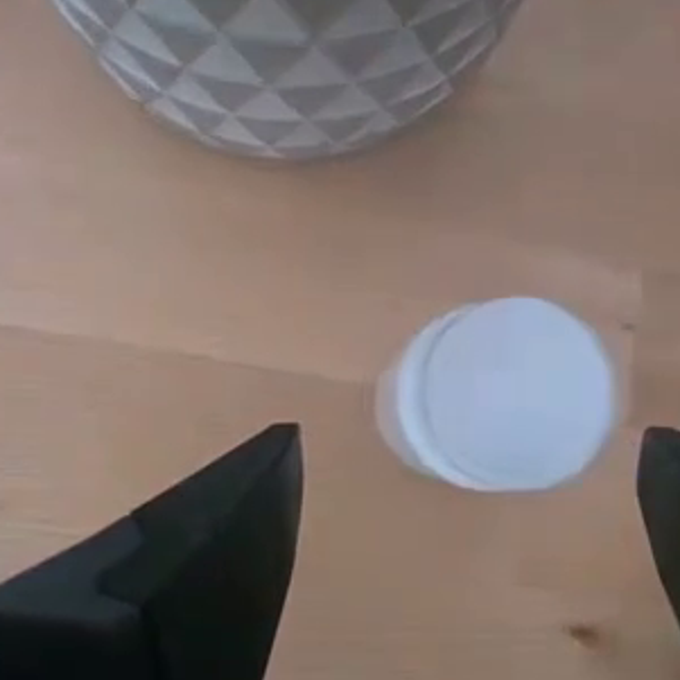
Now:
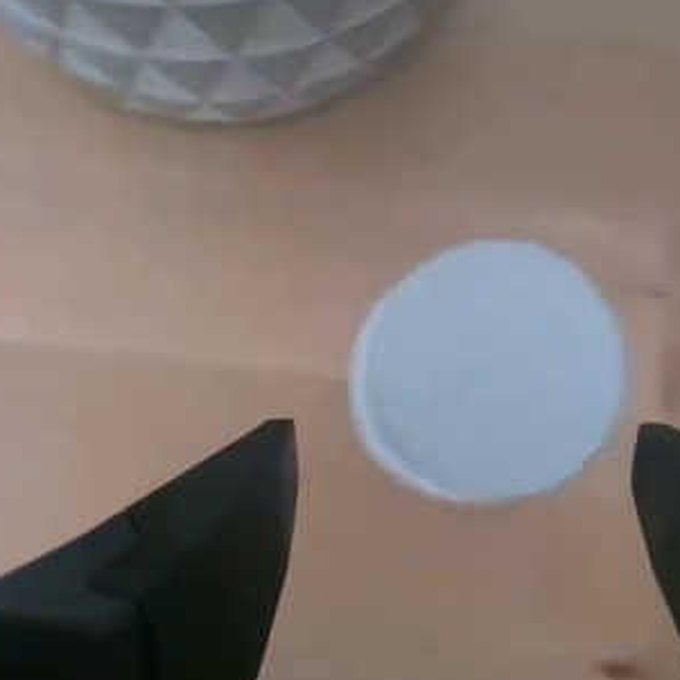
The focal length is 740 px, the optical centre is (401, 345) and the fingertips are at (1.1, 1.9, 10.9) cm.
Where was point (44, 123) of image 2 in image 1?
[121, 149]
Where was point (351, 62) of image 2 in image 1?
[393, 121]
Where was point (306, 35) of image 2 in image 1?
[366, 105]
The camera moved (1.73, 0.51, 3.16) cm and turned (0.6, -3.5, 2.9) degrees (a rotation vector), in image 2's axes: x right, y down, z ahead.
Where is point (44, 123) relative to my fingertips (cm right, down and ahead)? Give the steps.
Same point in image 1: (121, 149)
Lens distortion: small
Without the rotation = (121, 149) rotated by (-0.6, 3.5, -2.9) degrees = (163, 174)
Disparity in x = 163 - 44 = 119 px
Pixels from centre = 163 - 401 = -238 px
Depth = (focal length * move right - pixels from centre * move ahead) / disparity = (740 * 1.73 - (-238) * 3.16) / 119 = (1280.2 - (-752.08)) / 119 = 2032.28 / 119 = 17.1 cm
Right of the camera = (x - centre x) * depth / focal length = (44 - 401) * 17.1 / 740 = -8.2 cm
Down from the camera = (y - centre y) * depth / focal length = (123 - 345) * 17.1 / 740 = -5.1 cm
Offset = (right, down, depth) - fingertips = (-8.2, -5.1, 17.1) - (1.1, 1.9, 10.9) = (-9.3, -7.0, 6.2) cm
Would closing now pinch that exact spot? no
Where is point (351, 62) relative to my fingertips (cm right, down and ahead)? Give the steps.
Same point in image 1: (393, 121)
Lens distortion: small
Without the rotation = (393, 121) rotated by (-0.6, 3.5, -2.9) degrees = (427, 129)
Disparity in x = 427 - 351 = 76 px
Pixels from centre = 427 - 401 = 26 px
Depth = (focal length * move right - pixels from centre * move ahead) / disparity = (740 * 1.73 - 26 * 3.16) / 76 = (1280.2 - 82.16) / 76 = 1198.04 / 76 = 15.8 cm
Right of the camera = (x - centre x) * depth / focal length = (351 - 401) * 15.8 / 740 = -1.1 cm
Down from the camera = (y - centre y) * depth / focal length = (62 - 345) * 15.8 / 740 = -6.0 cm
Offset = (right, down, depth) - fingertips = (-1.1, -6.0, 15.8) - (1.1, 1.9, 10.9) = (-2.2, -7.9, 4.9) cm
Would closing now pinch that exact spot? no
